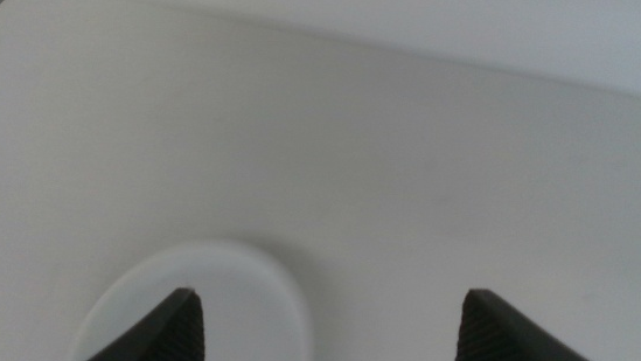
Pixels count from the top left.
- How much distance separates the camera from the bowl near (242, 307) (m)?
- 0.424 m.
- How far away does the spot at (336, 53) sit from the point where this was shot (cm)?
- 59.3 cm.
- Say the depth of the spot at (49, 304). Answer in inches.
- 17.8 in.
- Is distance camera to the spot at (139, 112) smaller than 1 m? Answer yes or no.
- Yes.
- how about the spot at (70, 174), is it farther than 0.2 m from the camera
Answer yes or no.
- Yes.
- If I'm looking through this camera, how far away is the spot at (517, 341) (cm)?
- 9.2 cm.
